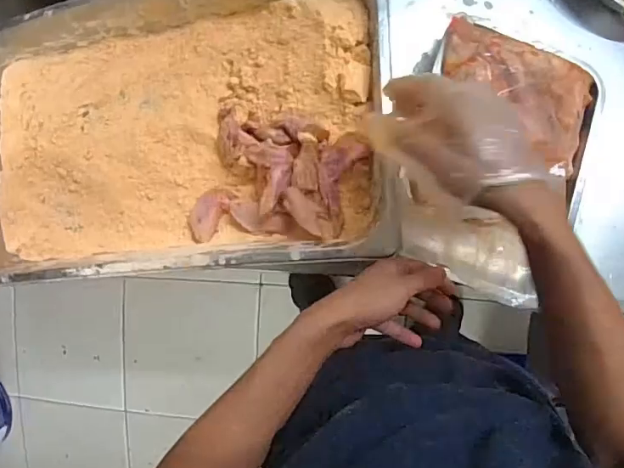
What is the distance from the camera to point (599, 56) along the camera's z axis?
606 millimetres

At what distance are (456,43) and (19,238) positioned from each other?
581mm

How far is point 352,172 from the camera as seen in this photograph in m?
0.58

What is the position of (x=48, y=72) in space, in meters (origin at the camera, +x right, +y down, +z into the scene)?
(-0.354, -0.232, 0.624)

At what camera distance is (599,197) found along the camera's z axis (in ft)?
2.00

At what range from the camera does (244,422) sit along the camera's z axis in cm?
40.6

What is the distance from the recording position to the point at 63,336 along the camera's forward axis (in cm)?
143.3

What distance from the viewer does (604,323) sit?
31.2 centimetres

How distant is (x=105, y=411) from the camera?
1404 millimetres

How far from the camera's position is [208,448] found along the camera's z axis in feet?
1.29

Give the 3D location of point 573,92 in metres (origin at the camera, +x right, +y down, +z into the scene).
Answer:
(0.292, -0.176, 0.537)

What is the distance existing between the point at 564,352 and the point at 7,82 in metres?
0.71

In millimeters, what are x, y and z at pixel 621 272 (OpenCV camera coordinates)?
(401, 35, 601)

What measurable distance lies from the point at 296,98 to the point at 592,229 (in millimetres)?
403

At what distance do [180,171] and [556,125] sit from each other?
43.4 centimetres

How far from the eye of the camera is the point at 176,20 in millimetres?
601
